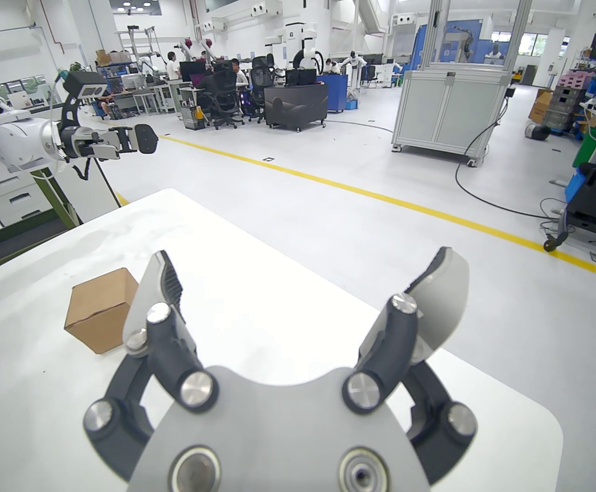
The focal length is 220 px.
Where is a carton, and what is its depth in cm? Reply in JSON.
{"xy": [100, 303], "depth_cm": 29.7}
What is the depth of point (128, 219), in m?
0.589
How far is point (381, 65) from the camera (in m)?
5.184
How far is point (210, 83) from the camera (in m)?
2.454
